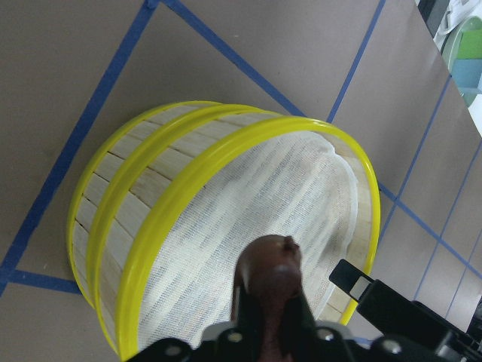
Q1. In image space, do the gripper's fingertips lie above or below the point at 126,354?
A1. above

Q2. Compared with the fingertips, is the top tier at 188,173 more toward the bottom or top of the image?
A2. top

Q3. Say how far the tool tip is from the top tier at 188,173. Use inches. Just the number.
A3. 3.0

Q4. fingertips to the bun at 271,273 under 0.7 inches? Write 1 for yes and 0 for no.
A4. 0

